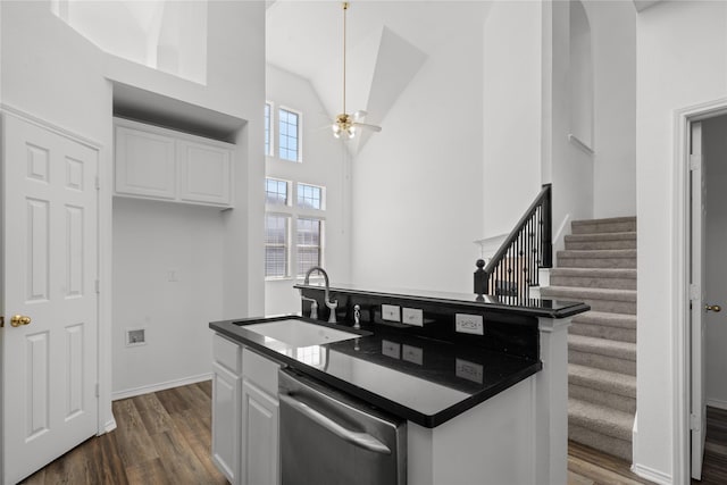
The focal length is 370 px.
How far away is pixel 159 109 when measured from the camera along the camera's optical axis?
139 inches

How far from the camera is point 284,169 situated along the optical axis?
7.27 meters

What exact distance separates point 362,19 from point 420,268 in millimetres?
4358

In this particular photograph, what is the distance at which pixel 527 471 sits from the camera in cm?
140

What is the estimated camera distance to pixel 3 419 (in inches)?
86.1

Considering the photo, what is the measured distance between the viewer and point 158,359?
150 inches

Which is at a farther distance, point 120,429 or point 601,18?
point 601,18

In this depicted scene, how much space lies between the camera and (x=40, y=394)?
95.3 inches

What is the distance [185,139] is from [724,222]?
16.3 feet

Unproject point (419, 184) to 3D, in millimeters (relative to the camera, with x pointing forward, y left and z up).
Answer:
(6844, -1033, 1064)

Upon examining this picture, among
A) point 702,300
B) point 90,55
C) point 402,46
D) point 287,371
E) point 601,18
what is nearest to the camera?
point 287,371

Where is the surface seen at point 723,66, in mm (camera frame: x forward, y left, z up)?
(1975, -1906, 933)

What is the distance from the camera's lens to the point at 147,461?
2486 millimetres

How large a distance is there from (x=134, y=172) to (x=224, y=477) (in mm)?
2610

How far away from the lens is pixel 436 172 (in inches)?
256

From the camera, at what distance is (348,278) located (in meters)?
8.37

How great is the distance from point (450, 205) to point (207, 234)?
3861 mm

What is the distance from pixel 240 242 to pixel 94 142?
152 centimetres

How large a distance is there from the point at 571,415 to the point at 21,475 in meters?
3.57

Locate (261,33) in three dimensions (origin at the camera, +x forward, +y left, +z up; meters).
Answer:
(3.99, 1.09, 2.24)

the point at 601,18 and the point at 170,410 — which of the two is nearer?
the point at 170,410

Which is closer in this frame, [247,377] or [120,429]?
[247,377]

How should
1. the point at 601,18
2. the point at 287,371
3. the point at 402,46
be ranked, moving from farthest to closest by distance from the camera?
the point at 402,46 → the point at 601,18 → the point at 287,371
